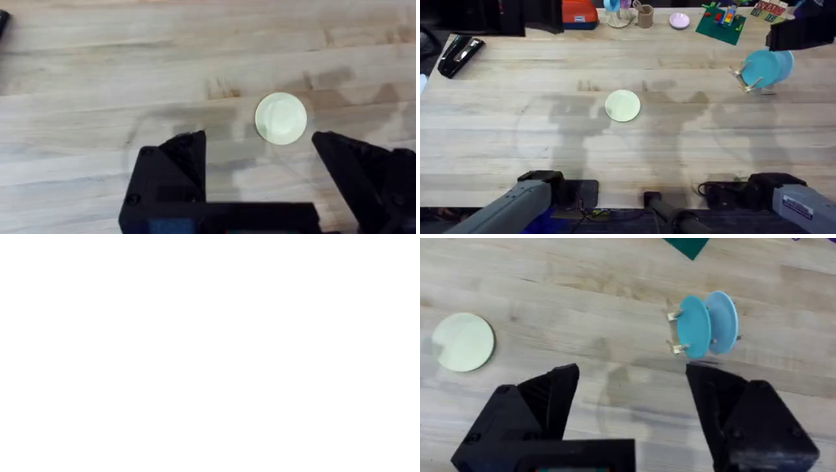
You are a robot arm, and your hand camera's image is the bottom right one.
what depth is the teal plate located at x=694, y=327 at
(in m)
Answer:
around 0.43m
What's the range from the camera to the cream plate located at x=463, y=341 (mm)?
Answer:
around 468mm
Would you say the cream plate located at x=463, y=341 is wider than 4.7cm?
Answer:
yes
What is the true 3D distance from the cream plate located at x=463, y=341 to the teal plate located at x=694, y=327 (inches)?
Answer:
around 18in
